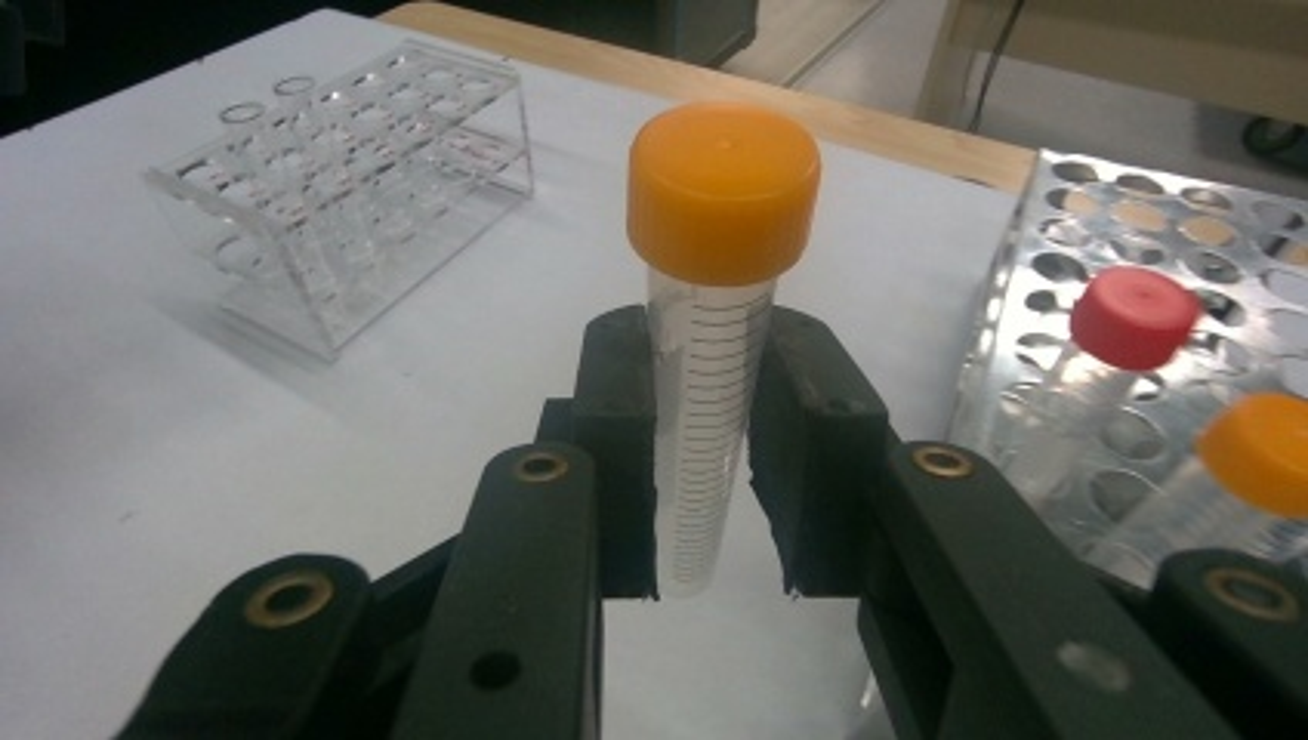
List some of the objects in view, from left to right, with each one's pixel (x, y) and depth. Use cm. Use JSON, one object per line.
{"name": "glass test tube", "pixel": [245, 149], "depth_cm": 29.3}
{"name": "glass test tube", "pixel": [297, 131], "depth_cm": 30.5}
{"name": "clear acrylic tube rack", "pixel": [319, 208], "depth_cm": 26.7}
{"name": "glass test tube", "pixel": [723, 195], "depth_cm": 6.7}
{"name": "glass test tube", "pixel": [1127, 325], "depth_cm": 12.8}
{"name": "glass test tube", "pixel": [1244, 485], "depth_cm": 11.9}

